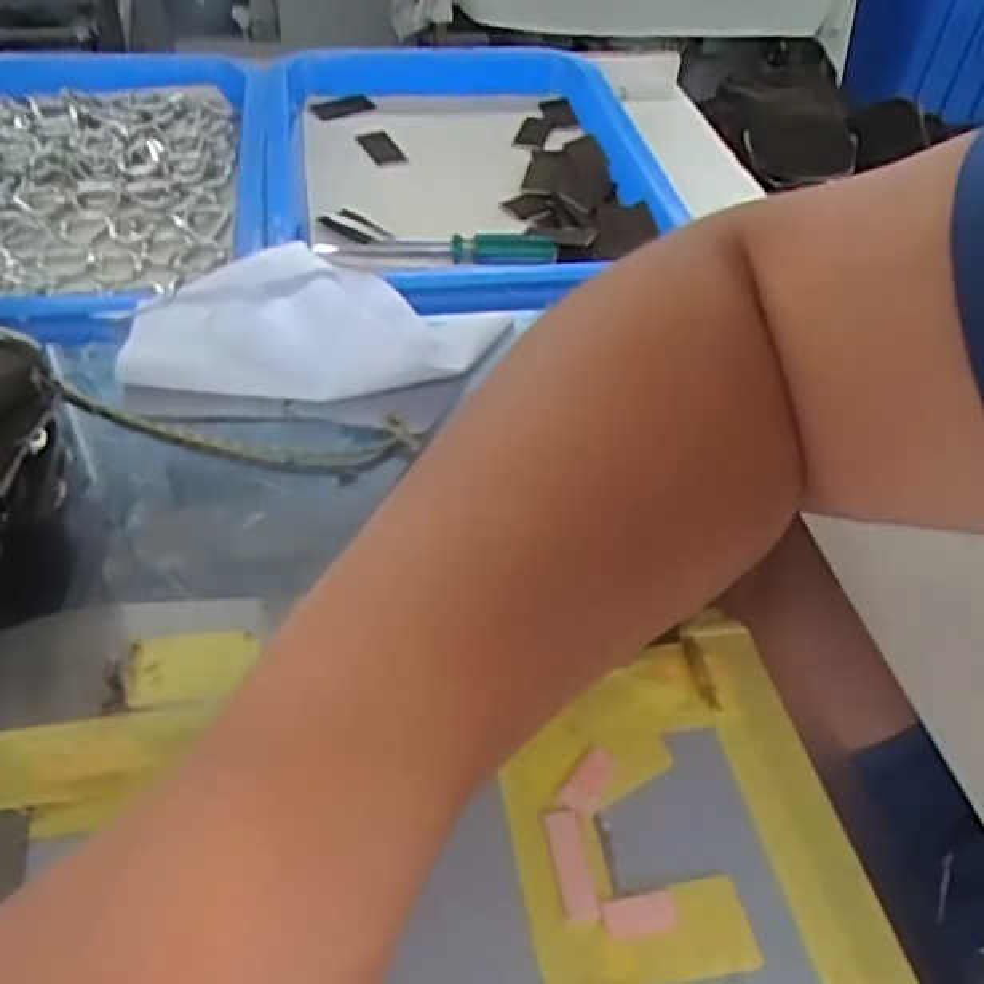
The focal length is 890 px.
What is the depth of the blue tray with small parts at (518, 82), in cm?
54.0
